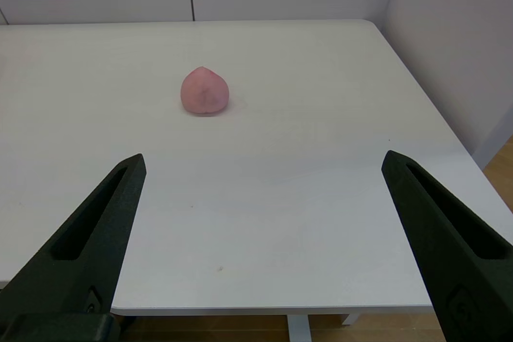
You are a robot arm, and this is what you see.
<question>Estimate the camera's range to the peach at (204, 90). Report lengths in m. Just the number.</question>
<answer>0.396</answer>
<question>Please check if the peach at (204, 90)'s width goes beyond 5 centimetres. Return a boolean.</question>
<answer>true</answer>
